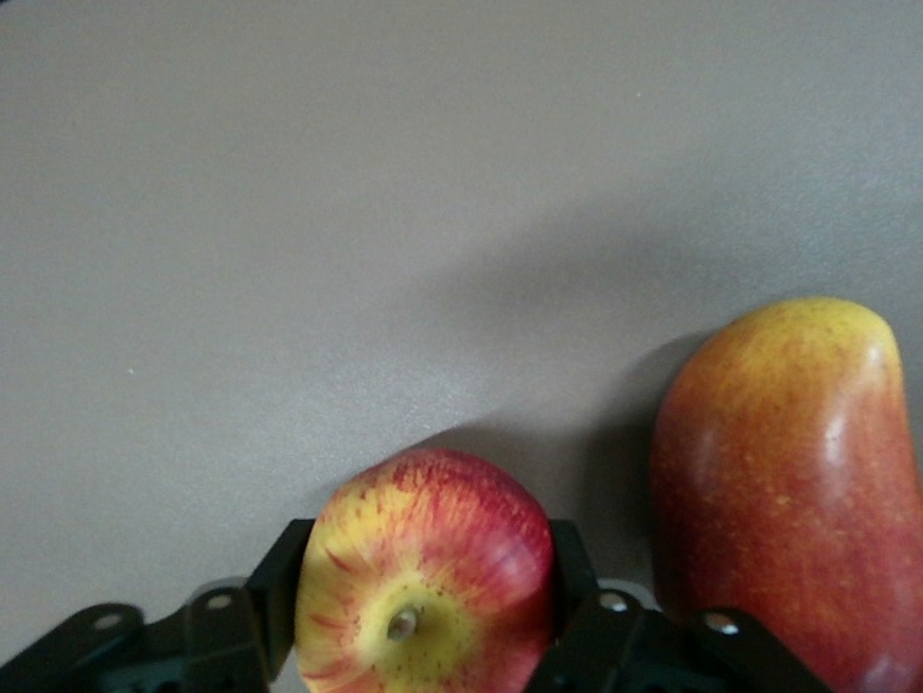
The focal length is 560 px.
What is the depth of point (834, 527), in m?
0.121
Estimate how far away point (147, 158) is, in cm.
20.1
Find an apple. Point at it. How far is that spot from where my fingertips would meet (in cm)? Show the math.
Where the fingertips would meet: at (431, 564), depth ≈ 16.4 cm
Apple: at (427, 585), depth ≈ 12.4 cm
Forward = object depth − fingertip depth = 12.4 − 16.4 = -4.0 cm
Right of the fingertips ≈ 0.2 cm
Down from the fingertips ≈ -1.0 cm
Total distance = √(forward² + right² + down²) = √((-4.0)² + 0.2² + (-1.0)²) = 4.1 cm
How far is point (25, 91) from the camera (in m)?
0.207
